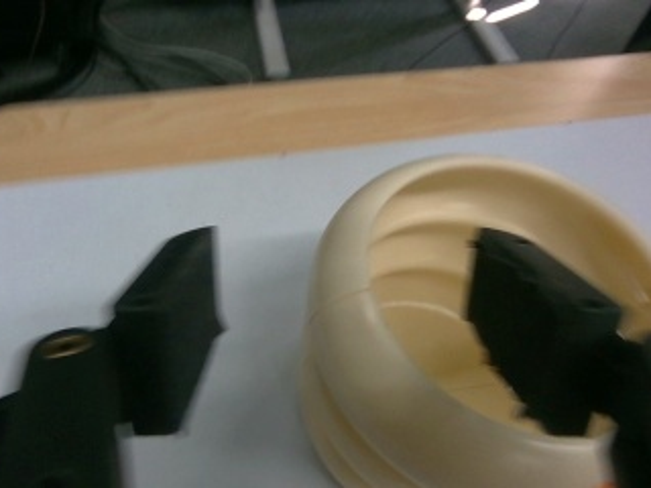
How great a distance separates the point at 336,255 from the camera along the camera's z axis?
115 mm

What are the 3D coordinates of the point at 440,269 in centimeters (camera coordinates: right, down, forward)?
(4.7, 1.1, 18.5)

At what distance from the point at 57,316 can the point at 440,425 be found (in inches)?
7.07

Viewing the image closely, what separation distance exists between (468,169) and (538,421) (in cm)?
8.2

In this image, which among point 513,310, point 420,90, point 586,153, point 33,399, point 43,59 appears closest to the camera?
point 33,399

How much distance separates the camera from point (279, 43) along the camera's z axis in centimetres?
138.3

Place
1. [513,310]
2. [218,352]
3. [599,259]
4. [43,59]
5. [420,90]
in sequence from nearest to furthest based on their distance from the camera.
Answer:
[513,310] → [599,259] → [218,352] → [420,90] → [43,59]

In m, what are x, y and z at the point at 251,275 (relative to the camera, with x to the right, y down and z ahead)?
(-0.037, 0.016, 0.219)

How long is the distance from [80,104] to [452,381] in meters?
0.303

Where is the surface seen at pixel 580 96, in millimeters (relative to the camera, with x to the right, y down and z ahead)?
(205, -119, 365)

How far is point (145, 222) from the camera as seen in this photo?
231 millimetres

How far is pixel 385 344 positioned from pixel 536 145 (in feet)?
0.805

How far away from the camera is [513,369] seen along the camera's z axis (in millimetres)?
85

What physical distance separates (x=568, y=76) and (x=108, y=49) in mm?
1389

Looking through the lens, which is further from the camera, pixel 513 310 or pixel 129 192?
pixel 129 192

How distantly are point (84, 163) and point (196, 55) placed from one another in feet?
4.082

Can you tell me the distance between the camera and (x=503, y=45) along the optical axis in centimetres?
148.8

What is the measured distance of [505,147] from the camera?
29.1 centimetres

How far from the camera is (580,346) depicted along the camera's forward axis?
71mm

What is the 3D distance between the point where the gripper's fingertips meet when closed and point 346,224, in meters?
0.015

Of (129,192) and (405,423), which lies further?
(129,192)

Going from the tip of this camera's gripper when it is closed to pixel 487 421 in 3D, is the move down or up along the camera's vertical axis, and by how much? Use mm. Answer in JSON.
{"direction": "down", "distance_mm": 30}

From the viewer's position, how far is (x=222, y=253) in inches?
8.84

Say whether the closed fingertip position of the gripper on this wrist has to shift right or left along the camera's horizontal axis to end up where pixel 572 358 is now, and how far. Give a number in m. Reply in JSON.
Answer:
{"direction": "right", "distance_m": 0.035}

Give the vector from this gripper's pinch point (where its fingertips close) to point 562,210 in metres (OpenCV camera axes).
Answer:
(0.070, -0.018, 0.027)

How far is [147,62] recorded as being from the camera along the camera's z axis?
1329mm

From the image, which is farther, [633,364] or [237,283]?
[237,283]
